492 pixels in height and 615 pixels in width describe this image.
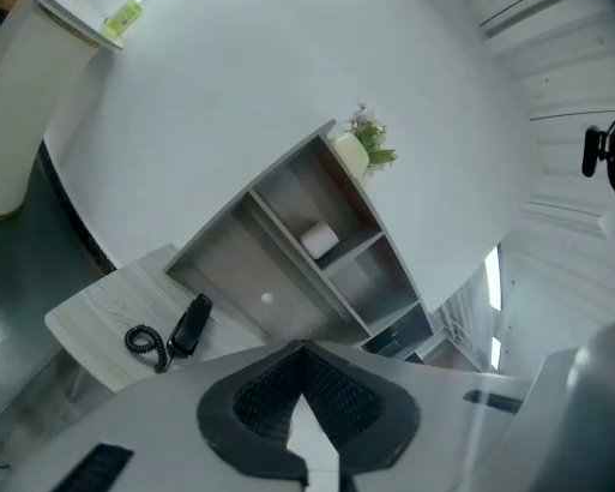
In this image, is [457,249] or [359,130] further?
[457,249]

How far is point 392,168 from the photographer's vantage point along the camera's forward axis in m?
0.59

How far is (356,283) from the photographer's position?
26.06 inches

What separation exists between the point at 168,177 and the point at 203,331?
50.7 centimetres

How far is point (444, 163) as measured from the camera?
613 mm

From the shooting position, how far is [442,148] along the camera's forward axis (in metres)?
0.60

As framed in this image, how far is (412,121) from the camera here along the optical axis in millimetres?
559

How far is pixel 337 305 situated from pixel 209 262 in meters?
0.49

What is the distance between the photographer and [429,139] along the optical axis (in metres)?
0.58

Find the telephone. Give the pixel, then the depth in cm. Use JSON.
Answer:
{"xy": [193, 323], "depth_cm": 33.5}

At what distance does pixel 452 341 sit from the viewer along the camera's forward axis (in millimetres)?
3489

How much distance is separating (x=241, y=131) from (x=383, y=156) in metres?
0.43

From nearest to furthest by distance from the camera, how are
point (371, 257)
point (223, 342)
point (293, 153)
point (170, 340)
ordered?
point (170, 340) < point (293, 153) < point (223, 342) < point (371, 257)

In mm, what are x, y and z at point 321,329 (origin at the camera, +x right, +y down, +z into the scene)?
(61, 341, 699)

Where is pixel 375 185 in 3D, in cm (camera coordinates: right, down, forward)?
(23.7, -21.0, 59.2)

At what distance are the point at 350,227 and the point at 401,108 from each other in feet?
1.63

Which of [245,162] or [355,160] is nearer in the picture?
[355,160]

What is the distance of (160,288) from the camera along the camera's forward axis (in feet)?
1.22
